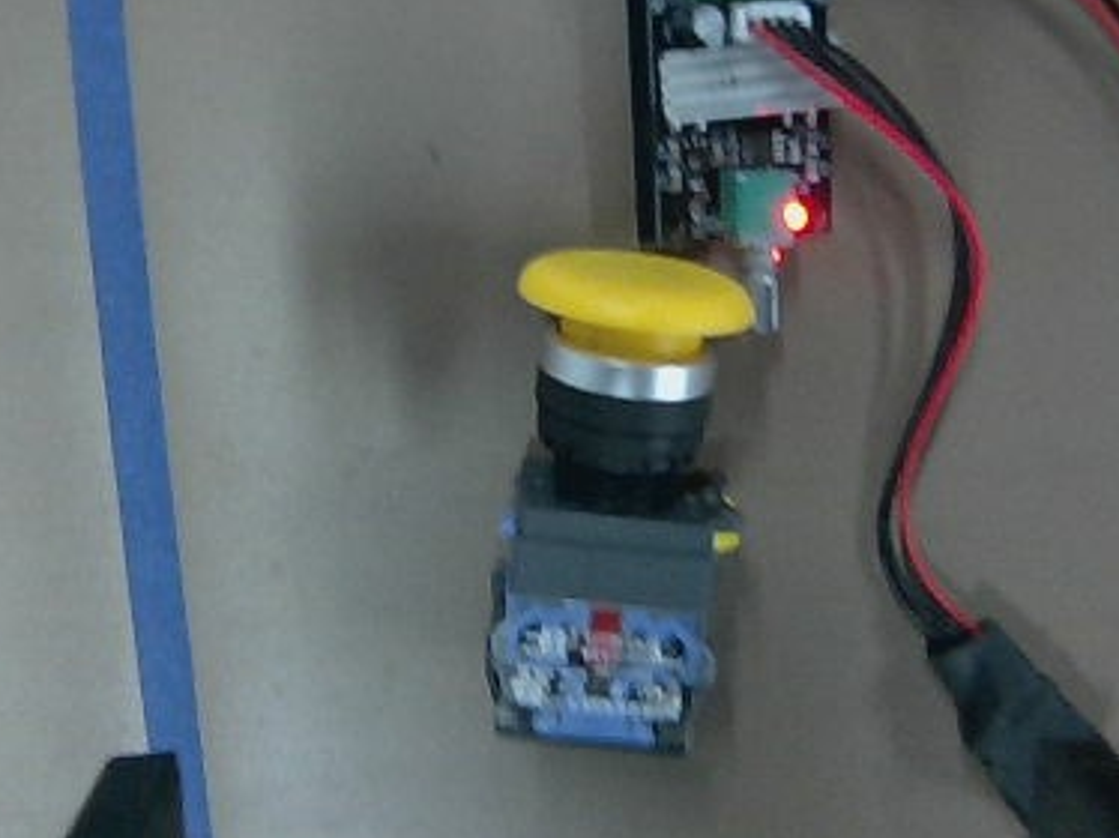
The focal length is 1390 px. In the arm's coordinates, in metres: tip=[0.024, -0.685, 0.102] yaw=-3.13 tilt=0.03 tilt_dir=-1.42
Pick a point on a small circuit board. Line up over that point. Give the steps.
Small circuit board: at (728, 124)
Spot straight below the gripper: (568, 601)
Offset right in the image ≈ 0.030 m
Offset up in the image ≈ 0.077 m
Image right, in the arm's axes = (cos(yaw), sin(yaw)) = (cos(-3.13), sin(-3.13)) = (-1.000, -0.012)
Image up, in the arm's axes = (-sin(yaw), cos(yaw)) = (0.012, -1.000)
Move = offset right × image right + offset up × image up = 0.030 × (-1.000, -0.012) + 0.077 × (0.012, -1.000) = (-0.029, -0.077) m
New position = tip + move = (0.024, -0.685) + (-0.029, -0.077) = (-0.005, -0.762) m
Distance to move = √((-0.029)² + (-0.077)²) = 0.082 m
Lined up to begin with (within 0.02 m)? 0.082 ≥ 0.02, so no
